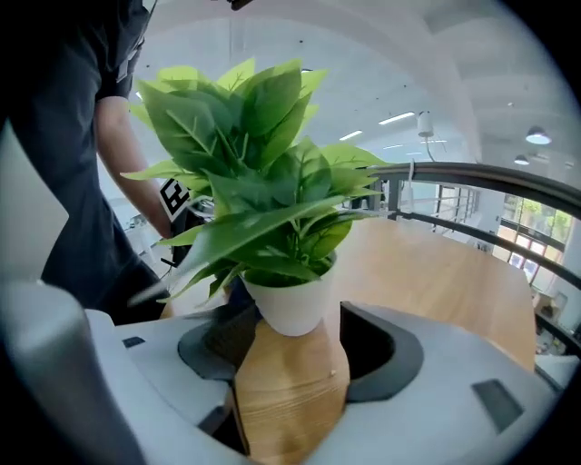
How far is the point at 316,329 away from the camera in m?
0.15

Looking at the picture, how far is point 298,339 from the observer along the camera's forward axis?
0.14 meters

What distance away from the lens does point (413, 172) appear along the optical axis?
0.45 metres

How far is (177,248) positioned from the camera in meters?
0.19

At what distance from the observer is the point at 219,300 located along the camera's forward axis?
0.744 feet

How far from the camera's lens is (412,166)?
1.461 ft

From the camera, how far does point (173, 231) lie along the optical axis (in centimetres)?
16.8

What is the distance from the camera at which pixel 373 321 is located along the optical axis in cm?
6.3

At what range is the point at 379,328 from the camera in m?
0.06
